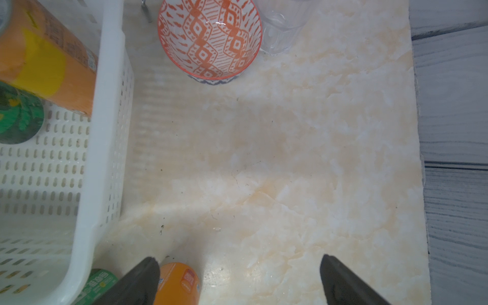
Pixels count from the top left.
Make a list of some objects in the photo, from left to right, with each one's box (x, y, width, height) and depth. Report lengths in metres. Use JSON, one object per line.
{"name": "orange can", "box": [153, 263, 48, 42], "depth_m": 0.179}
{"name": "orange patterned bowl", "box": [158, 0, 104, 85], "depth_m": 0.235}
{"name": "clear glass cup", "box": [253, 0, 69, 55], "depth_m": 0.196}

